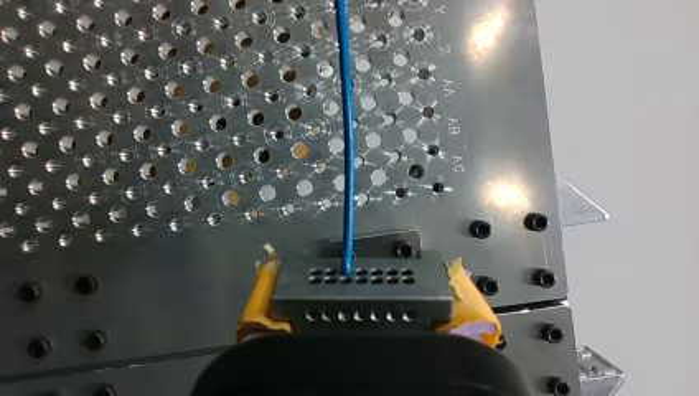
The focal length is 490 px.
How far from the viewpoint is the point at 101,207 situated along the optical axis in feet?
0.866

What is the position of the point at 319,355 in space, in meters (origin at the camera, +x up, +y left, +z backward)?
(-0.023, 0.005, -0.080)

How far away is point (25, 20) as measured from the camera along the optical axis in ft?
0.848

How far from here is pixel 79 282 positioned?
10.37 inches

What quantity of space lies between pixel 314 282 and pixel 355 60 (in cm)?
17.3

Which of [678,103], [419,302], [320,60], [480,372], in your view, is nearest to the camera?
[480,372]

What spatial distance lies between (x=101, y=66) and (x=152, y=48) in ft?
0.093

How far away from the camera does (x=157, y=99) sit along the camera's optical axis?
0.261m

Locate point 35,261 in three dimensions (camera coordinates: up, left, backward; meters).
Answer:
(-0.026, 0.169, -0.266)

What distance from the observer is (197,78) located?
260 mm

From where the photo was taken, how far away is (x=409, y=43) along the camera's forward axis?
259mm

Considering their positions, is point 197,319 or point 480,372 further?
point 197,319

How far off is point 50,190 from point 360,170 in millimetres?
164

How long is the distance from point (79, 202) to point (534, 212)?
0.241m

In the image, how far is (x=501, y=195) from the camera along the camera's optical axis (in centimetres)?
26.4

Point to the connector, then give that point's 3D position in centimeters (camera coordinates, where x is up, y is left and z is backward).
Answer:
[363,289], at (-1.7, -0.3, -11.1)

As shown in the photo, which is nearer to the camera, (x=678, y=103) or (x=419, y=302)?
(x=419, y=302)

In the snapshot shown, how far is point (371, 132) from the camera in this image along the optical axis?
26.2cm
